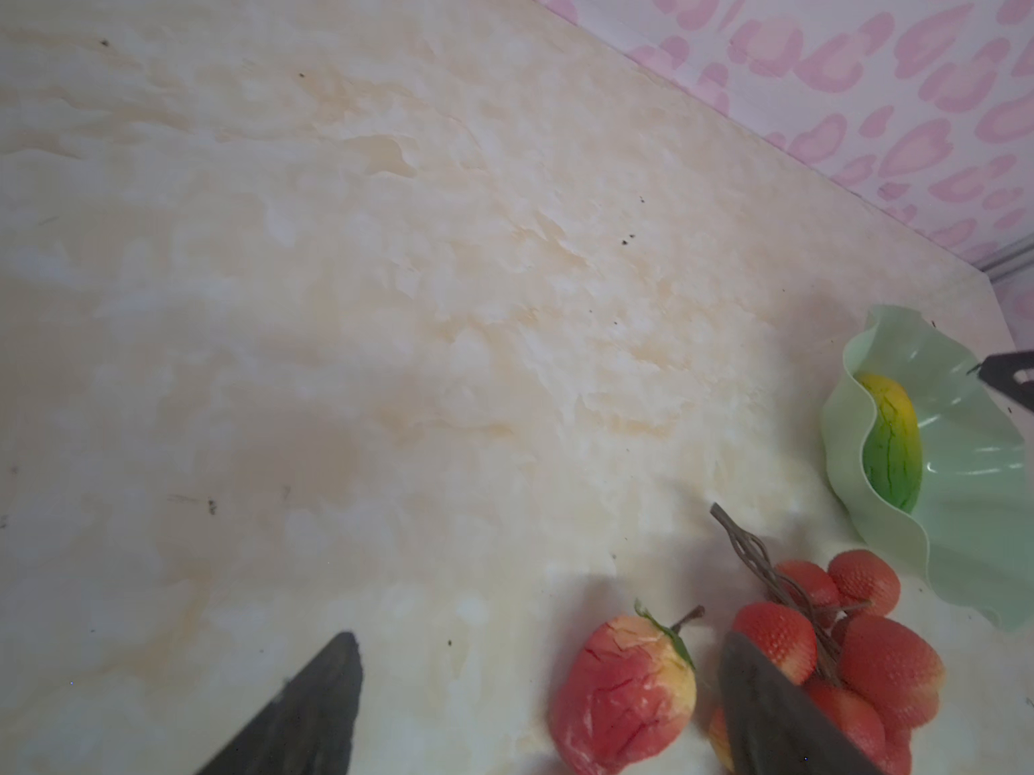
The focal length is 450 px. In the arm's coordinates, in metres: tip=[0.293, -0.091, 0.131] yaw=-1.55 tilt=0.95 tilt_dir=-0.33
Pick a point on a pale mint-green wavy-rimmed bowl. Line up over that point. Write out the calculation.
Pale mint-green wavy-rimmed bowl: at (975, 534)
Where the gripper would land: (410, 632)
Gap right in the picture ≈ 0.436 m
Gap up in the picture ≈ 0.058 m
Picture right, in the arm's axes = (cos(yaw), sin(yaw)) = (cos(-1.55), sin(-1.55)) = (0.021, -1.000)
Picture up, in the arm's axes = (-sin(yaw), cos(yaw)) = (1.000, 0.021)
Move = gap right × picture right + gap up × picture up = 0.436 × (0.021, -1.000) + 0.058 × (1.000, 0.021) = (0.067, -0.435) m
Goal = tip + move = (0.293, -0.091) + (0.067, -0.435) = (0.360, -0.526) m
Length of the move = √(0.067² + (-0.435)²) = 0.440 m
Lined up to begin with (within 0.02 m)? 0.440 ≥ 0.02, so no
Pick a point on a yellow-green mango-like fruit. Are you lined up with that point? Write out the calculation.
Yellow-green mango-like fruit: at (894, 450)
Where the gripper would land: (410, 632)
Gap right in the picture ≈ 0.329 m
Gap up in the picture ≈ 0.106 m
Picture right, in the arm's axes = (cos(yaw), sin(yaw)) = (cos(-1.55), sin(-1.55)) = (0.021, -1.000)
Picture up, in the arm's axes = (-sin(yaw), cos(yaw)) = (1.000, 0.021)
Move = gap right × picture right + gap up × picture up = 0.329 × (0.021, -1.000) + 0.106 × (1.000, 0.021) = (0.113, -0.327) m
Goal = tip + move = (0.293, -0.091) + (0.113, -0.327) = (0.406, -0.418) m
Length of the move = √(0.113² + (-0.327)²) = 0.346 m
Lined up (within 0.02 m)? 0.346 ≥ 0.02, so no
